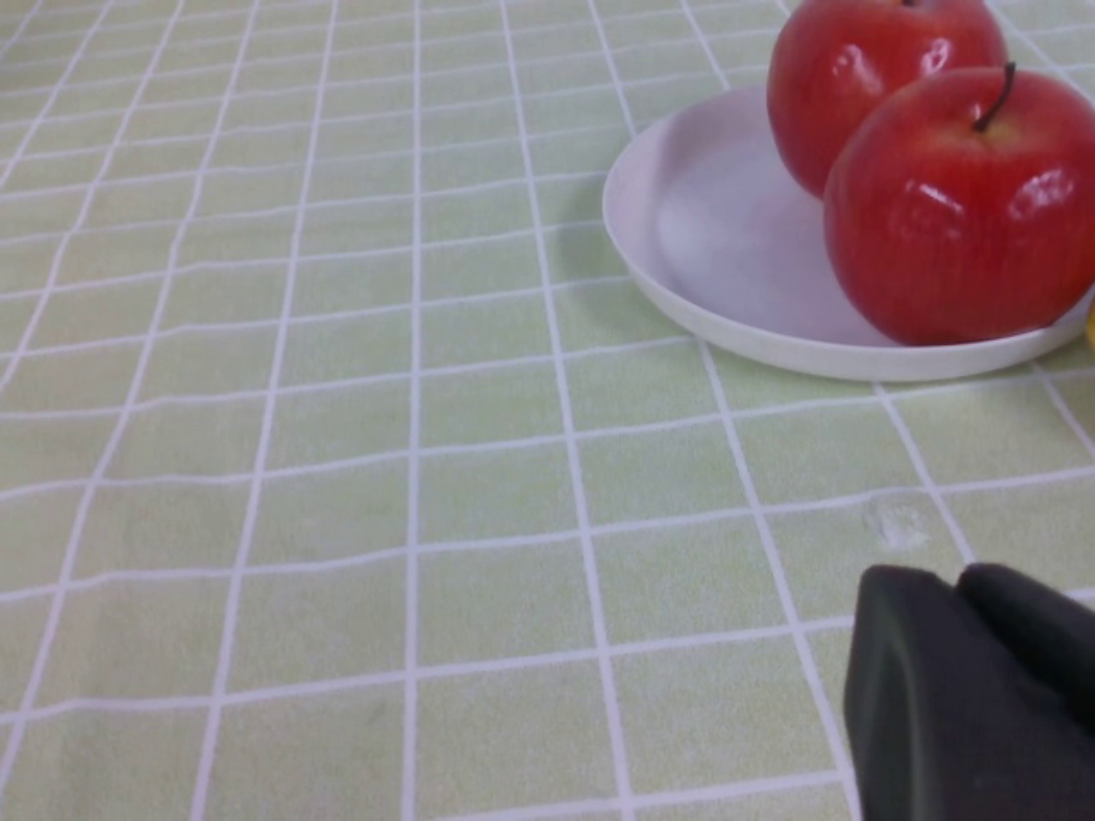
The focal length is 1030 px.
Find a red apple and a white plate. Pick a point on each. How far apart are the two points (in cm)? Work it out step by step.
Red apple: pixel (960, 209), depth ≈ 27.9 cm
White plate: pixel (712, 226), depth ≈ 39.2 cm
Offset in the image plane ≈ 5.0 cm
Depth offset = 39.2 − 27.9 = 11.3 cm
Total distance = √(offset in the image plane² + depth offset²) = √(5.0² + 11.3²) = 12.4 cm
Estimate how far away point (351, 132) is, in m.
0.49
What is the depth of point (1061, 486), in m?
0.28
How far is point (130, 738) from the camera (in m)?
0.26
